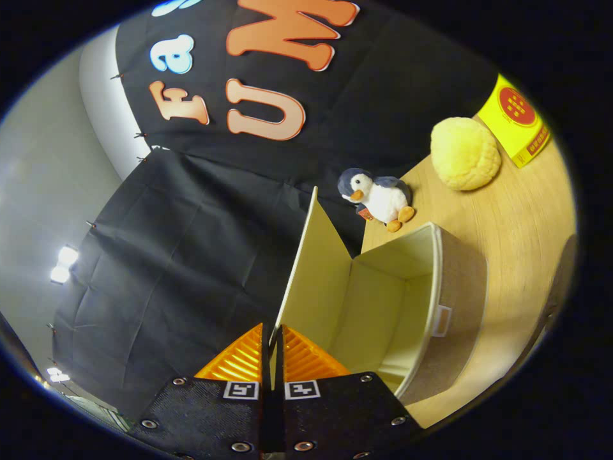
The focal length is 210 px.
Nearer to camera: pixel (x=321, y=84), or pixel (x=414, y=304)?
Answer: Pixel (x=414, y=304).
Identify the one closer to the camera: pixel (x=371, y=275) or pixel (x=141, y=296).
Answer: Pixel (x=371, y=275).
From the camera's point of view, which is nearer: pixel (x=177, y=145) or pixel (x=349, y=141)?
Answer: Pixel (x=349, y=141).
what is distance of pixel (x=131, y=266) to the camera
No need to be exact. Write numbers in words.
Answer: Twenty-eight inches.
